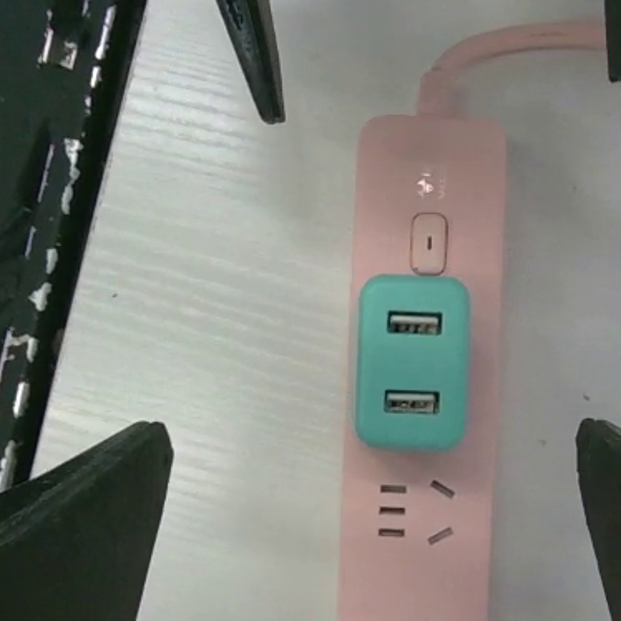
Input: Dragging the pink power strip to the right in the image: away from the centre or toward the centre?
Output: away from the centre
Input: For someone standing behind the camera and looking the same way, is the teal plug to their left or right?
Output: right
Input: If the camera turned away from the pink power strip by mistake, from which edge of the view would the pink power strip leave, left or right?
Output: right
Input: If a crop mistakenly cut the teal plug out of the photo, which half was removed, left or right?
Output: right
